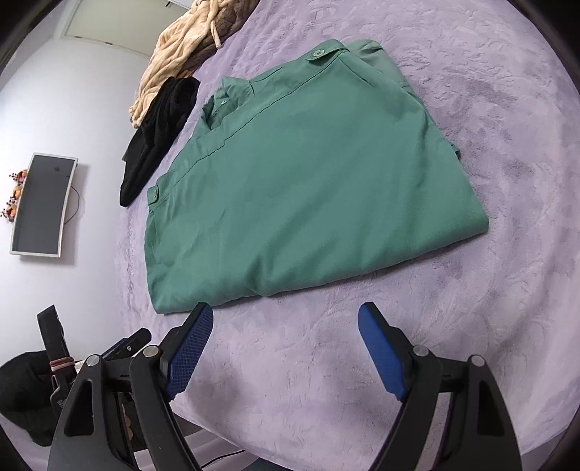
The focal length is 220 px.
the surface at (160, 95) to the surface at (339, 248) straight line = 639mm.
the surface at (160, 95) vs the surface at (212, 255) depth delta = 165mm.
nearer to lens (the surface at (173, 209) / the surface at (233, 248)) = The surface at (233, 248).
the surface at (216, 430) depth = 270mm.
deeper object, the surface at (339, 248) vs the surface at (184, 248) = The surface at (184, 248).
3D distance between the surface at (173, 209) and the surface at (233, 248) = 195mm.
